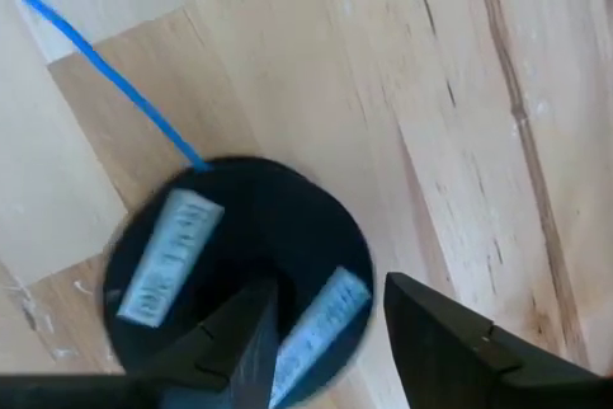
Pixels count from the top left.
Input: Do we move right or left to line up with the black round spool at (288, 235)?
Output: left
